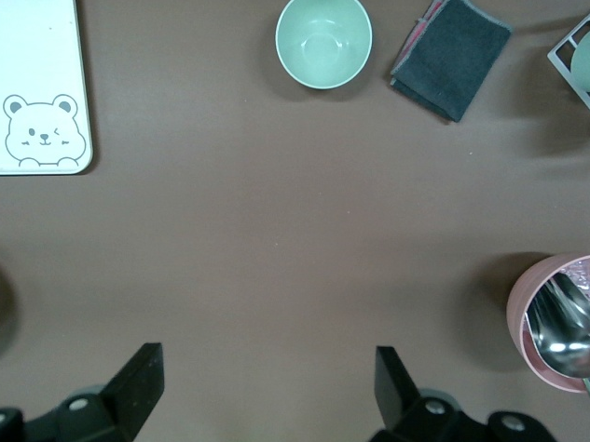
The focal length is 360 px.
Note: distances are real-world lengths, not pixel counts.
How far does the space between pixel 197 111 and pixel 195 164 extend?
75 millimetres

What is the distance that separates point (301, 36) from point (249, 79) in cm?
9.0

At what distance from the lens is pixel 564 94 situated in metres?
0.50

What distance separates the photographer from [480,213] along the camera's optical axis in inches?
21.00

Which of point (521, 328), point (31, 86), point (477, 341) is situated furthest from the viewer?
point (477, 341)

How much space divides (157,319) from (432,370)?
0.45 m

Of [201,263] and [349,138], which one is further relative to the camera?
[201,263]

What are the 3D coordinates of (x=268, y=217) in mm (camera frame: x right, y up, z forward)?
(-39, 5, 537)

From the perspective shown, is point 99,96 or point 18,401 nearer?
point 99,96

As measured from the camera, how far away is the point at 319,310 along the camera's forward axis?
562 mm

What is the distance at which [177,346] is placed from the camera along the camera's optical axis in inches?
22.66

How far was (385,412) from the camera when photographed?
13.0 centimetres

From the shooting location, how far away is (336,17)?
18.26 inches

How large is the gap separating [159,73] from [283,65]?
18.0 cm

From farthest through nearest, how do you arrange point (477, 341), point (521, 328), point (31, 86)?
1. point (477, 341)
2. point (31, 86)
3. point (521, 328)

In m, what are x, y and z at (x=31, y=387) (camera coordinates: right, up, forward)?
(-0.436, -0.276, 0.591)

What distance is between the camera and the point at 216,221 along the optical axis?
53.9 centimetres

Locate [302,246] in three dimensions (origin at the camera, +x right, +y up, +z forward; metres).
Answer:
(0.011, -0.038, 0.544)

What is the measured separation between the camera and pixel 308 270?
1.807 feet

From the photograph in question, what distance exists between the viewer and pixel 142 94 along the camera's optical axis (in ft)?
1.66

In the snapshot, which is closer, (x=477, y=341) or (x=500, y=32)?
(x=500, y=32)

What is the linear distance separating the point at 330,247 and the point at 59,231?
1.350ft

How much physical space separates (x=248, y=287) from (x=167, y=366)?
0.19 m
